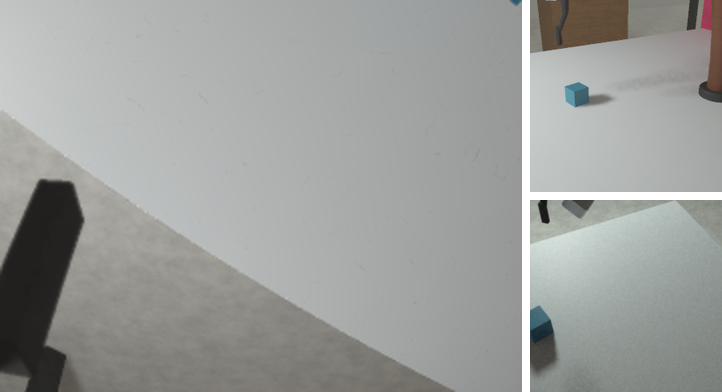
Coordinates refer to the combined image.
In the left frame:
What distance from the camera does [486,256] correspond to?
34.8cm

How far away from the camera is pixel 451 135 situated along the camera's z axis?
0.918 ft

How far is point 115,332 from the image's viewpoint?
1.716m

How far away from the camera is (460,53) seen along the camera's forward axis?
0.807 feet

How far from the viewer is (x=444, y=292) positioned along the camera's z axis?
1.228 feet

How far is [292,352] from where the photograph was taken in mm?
1765

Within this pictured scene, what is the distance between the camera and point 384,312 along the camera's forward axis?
38.9 cm

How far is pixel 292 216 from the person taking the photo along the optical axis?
321mm

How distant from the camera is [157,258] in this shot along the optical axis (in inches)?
56.96
